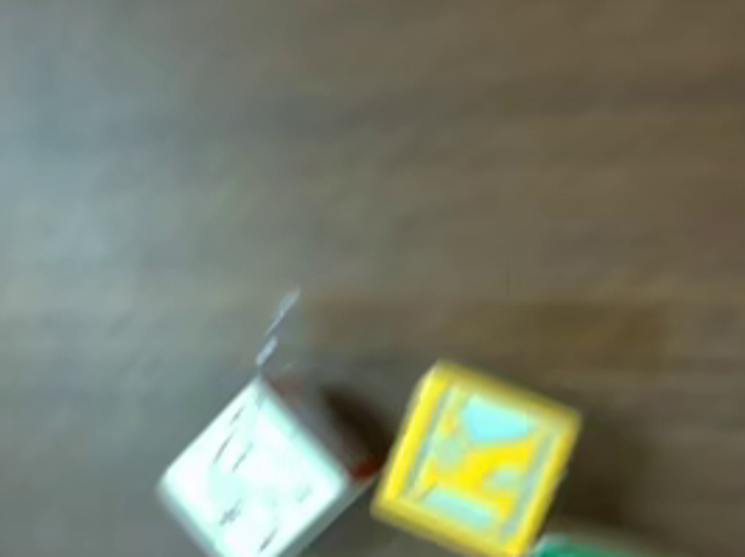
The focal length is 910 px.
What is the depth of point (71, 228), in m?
0.230
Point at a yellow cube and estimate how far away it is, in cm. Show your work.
Pixel: (488, 435)
Edges: (447, 544), (506, 387)
Apparent size = √((506 - 447)² + (544 - 387)²) = 168 px
Actual size ≈ 3.2 cm
Distance from the camera = focal length · actual size / apparent size = 910 · 3.2 / 168 = 17.3 cm
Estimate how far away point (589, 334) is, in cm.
19.4
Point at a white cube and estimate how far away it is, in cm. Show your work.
Pixel: (270, 474)
Edges: (211, 425), (315, 534)
Apparent size = √((315 - 211)² + (534 - 425)²) = 151 px
Actual size ≈ 3.1 cm
Distance from the camera = focal length · actual size / apparent size = 910 · 3.1 / 151 = 18.7 cm
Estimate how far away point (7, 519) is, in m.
0.236
